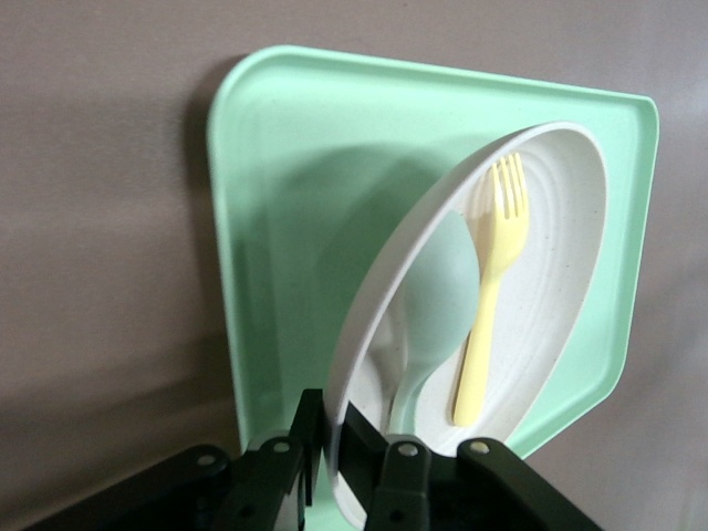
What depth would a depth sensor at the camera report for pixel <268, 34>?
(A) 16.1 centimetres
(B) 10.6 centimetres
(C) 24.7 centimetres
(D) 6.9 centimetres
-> A
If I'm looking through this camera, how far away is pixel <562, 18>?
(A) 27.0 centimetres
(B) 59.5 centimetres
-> A
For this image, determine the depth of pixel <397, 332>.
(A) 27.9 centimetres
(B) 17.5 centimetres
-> B
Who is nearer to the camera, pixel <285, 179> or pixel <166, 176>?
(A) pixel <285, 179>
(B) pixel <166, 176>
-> B
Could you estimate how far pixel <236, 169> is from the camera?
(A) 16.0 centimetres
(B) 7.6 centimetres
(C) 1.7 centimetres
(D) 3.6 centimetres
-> A
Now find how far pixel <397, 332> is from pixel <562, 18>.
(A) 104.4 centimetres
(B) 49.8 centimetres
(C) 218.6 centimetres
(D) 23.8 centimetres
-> D
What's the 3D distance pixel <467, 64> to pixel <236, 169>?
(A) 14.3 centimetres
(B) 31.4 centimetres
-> A
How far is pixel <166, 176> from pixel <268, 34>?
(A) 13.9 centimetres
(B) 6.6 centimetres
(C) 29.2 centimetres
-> B
